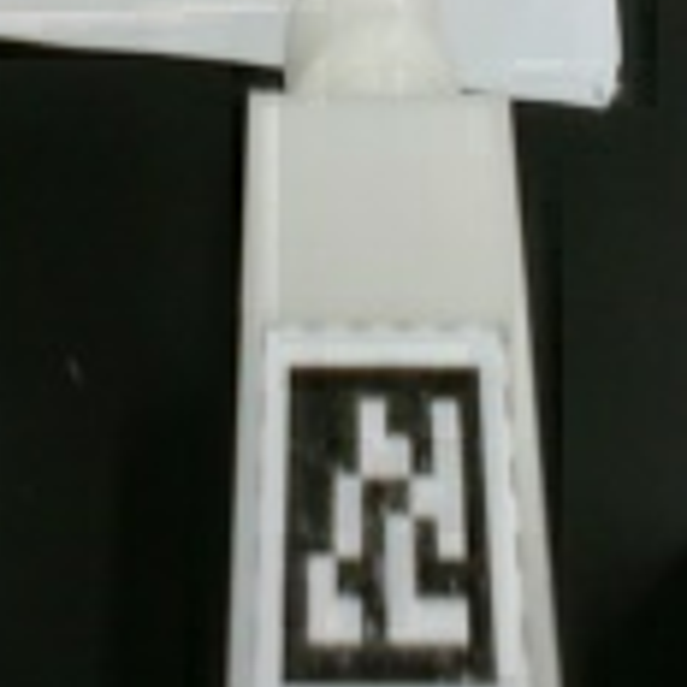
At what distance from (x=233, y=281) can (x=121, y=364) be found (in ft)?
0.056

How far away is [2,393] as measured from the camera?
128 mm

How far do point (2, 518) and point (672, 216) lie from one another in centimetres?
9.8

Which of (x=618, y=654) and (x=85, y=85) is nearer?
(x=618, y=654)

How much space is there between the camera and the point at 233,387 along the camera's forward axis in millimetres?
129

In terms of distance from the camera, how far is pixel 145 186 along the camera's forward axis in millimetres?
140

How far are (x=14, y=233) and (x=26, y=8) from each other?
0.026m

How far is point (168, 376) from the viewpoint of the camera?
0.129m

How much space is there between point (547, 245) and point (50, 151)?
75mm

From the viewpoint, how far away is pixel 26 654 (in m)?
0.116

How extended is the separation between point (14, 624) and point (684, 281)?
0.096 metres

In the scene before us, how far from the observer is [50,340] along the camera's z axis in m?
0.131

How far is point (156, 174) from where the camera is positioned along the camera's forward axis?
0.141 meters

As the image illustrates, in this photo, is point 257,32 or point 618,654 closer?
point 618,654

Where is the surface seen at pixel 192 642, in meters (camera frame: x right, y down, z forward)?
(-0.019, 0.021, 0.117)

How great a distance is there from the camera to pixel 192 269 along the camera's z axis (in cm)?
13.5

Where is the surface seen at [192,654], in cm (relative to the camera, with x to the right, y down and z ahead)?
(-1.9, 2.2, 11.6)

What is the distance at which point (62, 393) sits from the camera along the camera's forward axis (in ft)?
0.420

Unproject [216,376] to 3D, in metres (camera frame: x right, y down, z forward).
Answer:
(-0.018, 0.003, 0.129)
